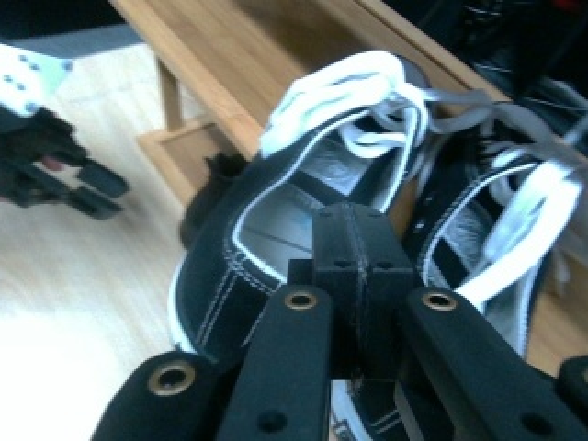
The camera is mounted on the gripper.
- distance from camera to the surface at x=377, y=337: 81 millimeters
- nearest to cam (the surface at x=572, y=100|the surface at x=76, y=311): the surface at x=76, y=311
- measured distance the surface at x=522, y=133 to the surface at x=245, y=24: 233 millimeters
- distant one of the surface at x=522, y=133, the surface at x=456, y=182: the surface at x=522, y=133
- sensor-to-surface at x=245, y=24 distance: 335 millimeters
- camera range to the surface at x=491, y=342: 61 millimeters
